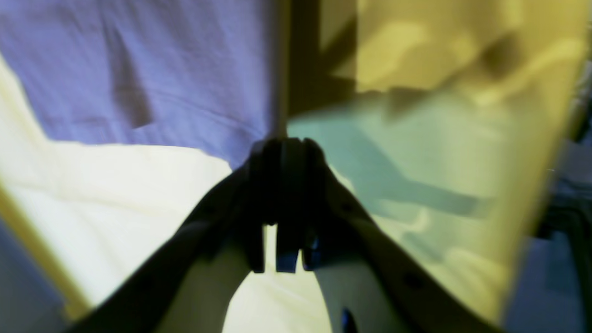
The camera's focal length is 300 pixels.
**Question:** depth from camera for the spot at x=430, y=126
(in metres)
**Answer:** Approx. 0.144 metres.

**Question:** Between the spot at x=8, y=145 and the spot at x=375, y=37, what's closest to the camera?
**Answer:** The spot at x=375, y=37.

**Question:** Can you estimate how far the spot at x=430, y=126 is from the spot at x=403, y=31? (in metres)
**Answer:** Approx. 0.045 metres.

